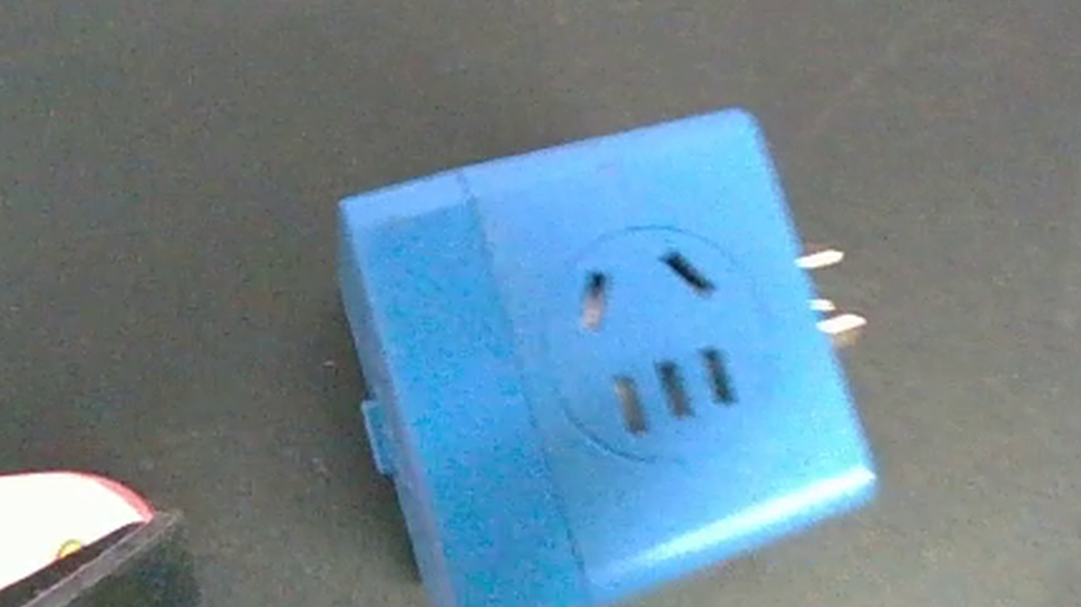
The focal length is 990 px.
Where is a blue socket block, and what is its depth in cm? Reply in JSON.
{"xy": [608, 411], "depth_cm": 12.6}
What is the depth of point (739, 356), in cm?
13.2
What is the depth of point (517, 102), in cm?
19.5
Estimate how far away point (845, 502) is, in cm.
13.5
